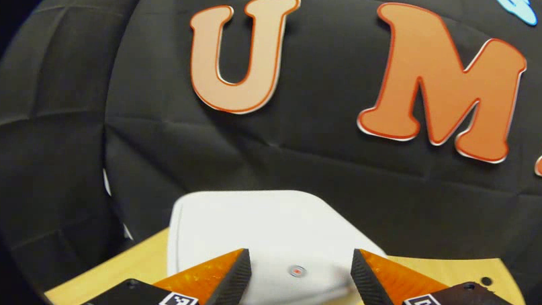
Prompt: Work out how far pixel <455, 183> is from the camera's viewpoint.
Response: Roughly 35.9 centimeters from the viewpoint.

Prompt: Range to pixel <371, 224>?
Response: Approximately 48.6 centimeters.

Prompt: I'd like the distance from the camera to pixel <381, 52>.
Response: Its depth is about 35.7 centimeters.

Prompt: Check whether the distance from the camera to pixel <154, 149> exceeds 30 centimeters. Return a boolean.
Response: True

